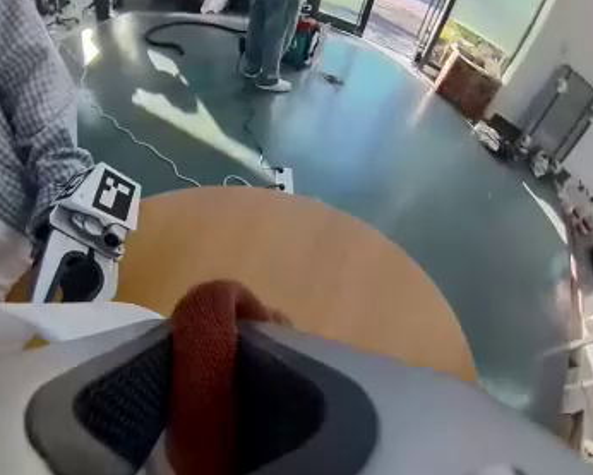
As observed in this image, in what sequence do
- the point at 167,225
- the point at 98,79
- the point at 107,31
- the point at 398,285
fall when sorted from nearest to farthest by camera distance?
the point at 167,225 < the point at 398,285 < the point at 98,79 < the point at 107,31

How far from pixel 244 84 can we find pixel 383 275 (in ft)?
6.27

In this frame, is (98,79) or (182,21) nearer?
(98,79)

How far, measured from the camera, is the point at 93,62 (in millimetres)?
1561

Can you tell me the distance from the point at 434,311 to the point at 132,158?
161.8 cm

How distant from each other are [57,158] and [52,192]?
49 millimetres

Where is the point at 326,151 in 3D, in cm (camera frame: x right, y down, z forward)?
(22.0, -57.1, 174.2)

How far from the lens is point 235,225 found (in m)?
0.51

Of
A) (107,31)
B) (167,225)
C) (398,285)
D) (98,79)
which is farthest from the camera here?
(107,31)

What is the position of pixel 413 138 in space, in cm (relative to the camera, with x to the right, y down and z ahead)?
(100.2, -77.3, 207.9)

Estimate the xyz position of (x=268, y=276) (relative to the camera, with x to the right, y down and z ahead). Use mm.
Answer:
(-50, 73, 483)

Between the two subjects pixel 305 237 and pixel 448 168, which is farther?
pixel 448 168

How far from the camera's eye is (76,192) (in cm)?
19.8

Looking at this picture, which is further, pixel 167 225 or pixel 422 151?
pixel 422 151

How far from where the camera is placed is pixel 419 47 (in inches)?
105.40

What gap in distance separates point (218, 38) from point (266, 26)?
1096mm

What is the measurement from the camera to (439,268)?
1616 mm

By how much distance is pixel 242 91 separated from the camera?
1800 mm

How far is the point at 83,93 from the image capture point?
1393 mm

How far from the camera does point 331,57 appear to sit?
7.716 ft

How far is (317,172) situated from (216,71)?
4.183 ft

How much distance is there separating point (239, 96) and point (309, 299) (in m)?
1.79

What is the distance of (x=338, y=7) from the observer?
8.367 feet
